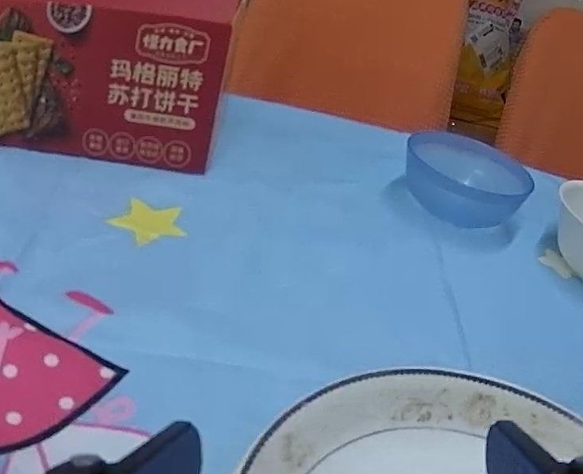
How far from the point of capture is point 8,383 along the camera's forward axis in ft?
0.744

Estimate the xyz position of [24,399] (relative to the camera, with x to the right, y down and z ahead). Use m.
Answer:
(-0.112, 0.064, 0.223)

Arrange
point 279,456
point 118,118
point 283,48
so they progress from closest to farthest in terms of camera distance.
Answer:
point 279,456
point 118,118
point 283,48

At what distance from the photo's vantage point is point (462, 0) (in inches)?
34.54

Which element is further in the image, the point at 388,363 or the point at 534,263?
the point at 534,263

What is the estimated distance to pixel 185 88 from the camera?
14.85 inches

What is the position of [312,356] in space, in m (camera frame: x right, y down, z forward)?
(0.010, 0.057, 0.282)

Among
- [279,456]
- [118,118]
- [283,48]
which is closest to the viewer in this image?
[279,456]

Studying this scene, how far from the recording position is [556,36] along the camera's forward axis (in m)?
0.918

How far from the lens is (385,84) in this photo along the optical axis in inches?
36.02

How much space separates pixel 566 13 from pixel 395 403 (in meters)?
0.938

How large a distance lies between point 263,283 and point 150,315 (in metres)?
0.068

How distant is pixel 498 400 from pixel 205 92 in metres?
0.263

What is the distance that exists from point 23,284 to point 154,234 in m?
0.087

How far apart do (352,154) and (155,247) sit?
21.4cm

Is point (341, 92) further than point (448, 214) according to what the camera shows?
Yes

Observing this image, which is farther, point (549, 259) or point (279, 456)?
point (549, 259)

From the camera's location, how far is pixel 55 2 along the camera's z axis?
0.344 meters

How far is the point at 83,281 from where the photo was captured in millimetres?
295

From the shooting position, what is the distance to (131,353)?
261mm

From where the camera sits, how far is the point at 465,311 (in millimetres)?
339

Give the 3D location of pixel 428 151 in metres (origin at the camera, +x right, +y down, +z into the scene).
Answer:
(0.106, -0.067, 0.453)

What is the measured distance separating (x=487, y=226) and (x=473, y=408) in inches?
8.45
